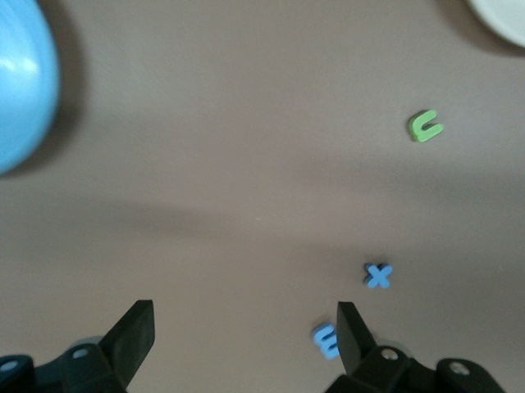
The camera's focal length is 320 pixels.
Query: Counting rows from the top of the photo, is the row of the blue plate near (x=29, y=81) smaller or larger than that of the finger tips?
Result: smaller
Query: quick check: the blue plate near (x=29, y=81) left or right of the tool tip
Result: left
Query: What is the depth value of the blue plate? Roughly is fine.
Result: ~0.28 metres
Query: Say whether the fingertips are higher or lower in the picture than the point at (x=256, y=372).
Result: higher
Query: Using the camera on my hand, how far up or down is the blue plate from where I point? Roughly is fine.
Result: 0.16 metres up
